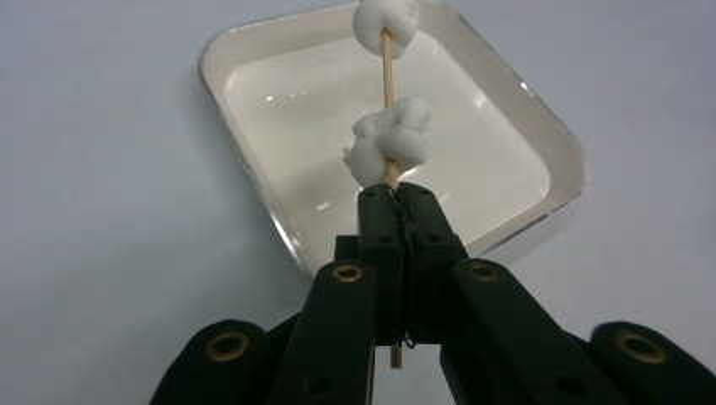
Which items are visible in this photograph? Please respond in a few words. Black gripper, wooden stick, white puffy pieces, tray
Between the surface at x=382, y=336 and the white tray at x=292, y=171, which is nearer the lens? surface at x=382, y=336
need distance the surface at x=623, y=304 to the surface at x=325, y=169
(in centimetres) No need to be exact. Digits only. 15
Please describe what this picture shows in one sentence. A black robotic gripper holds a thin wooden stick bearing white, puffy pieces above a shallow white tray on a pale surface.
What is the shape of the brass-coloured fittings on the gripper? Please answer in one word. Round
